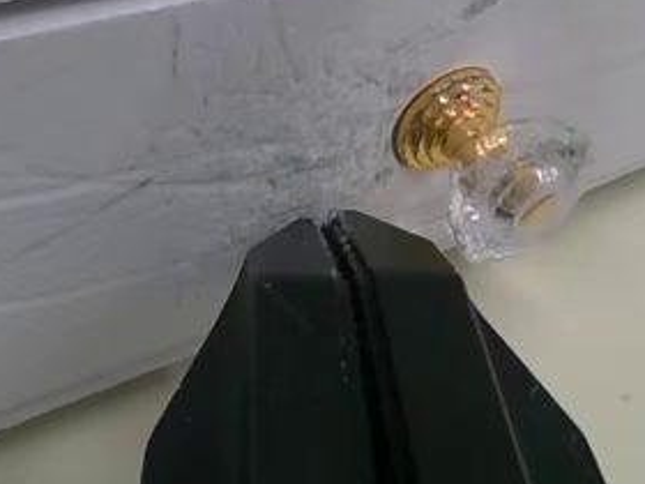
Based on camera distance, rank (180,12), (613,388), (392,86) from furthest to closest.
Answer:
(613,388)
(392,86)
(180,12)

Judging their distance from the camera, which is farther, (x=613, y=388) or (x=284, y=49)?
(x=613, y=388)

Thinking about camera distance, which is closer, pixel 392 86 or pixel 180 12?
pixel 180 12

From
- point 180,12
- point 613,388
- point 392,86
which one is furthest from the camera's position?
point 613,388

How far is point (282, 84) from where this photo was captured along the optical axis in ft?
0.28

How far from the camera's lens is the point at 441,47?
0.10 m

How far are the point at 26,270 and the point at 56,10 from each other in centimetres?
2.7

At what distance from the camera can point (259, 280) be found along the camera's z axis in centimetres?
8.0

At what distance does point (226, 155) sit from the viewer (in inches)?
3.46

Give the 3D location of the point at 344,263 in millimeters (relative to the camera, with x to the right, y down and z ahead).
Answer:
(2, 2, 87)

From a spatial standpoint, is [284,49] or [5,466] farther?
[5,466]

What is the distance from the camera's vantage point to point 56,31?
0.07 m

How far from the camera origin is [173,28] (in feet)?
0.24

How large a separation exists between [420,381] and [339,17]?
0.04 meters

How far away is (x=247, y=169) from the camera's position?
0.09 meters

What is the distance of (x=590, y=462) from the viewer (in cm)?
6.7

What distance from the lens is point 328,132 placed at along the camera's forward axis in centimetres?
9.4

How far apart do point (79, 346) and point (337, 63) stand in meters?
0.04

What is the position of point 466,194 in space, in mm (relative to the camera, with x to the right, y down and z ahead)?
(16, -6, 103)

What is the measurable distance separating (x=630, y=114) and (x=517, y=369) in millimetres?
69

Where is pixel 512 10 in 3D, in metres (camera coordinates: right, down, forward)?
(0.020, -0.025, 0.097)

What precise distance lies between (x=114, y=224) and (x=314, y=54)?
0.083 feet

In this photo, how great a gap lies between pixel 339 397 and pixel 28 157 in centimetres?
3.3
